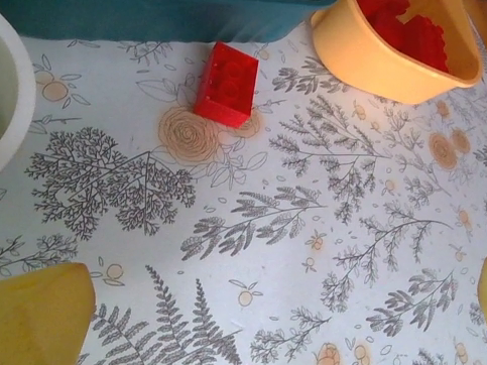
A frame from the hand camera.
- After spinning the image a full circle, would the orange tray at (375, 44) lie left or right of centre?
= right
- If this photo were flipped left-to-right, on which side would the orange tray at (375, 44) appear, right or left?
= left
